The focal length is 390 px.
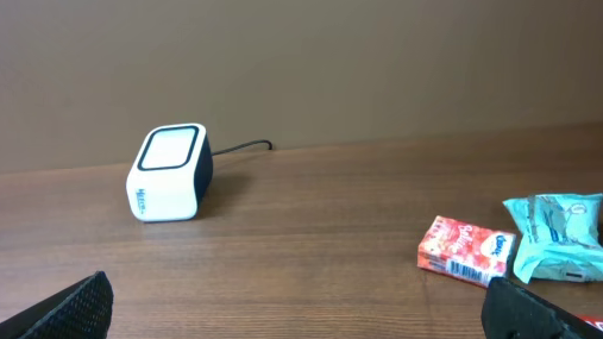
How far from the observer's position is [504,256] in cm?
32.6

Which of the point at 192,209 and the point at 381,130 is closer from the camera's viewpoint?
the point at 192,209

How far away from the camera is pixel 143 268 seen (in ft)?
1.377

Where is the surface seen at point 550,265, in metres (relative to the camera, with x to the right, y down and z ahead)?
(0.201, 0.078, 0.315)

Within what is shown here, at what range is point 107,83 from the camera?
2.027 feet

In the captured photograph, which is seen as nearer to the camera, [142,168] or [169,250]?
[169,250]

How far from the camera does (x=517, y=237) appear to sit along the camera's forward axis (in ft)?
1.265

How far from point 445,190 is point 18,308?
483 millimetres

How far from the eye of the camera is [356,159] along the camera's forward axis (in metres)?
0.582

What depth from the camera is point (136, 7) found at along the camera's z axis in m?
0.555

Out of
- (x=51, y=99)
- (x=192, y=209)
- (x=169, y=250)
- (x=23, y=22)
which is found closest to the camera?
(x=169, y=250)

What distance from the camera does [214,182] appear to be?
574 mm

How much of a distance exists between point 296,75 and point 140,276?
0.353 metres

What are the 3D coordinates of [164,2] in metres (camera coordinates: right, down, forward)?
(-0.200, -0.244, 0.549)

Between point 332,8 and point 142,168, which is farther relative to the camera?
point 332,8

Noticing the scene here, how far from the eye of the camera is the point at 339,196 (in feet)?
1.627

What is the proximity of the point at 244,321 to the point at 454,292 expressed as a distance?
7.19 inches

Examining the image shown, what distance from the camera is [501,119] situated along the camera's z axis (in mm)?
597

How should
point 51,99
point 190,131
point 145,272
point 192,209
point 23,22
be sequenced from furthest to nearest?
point 51,99 > point 23,22 > point 190,131 > point 192,209 > point 145,272

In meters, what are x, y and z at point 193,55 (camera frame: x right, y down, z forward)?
(-0.166, -0.176, 0.584)

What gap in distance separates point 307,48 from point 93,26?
0.329 meters

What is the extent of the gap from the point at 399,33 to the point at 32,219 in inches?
23.17

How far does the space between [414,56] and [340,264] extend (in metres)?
0.338
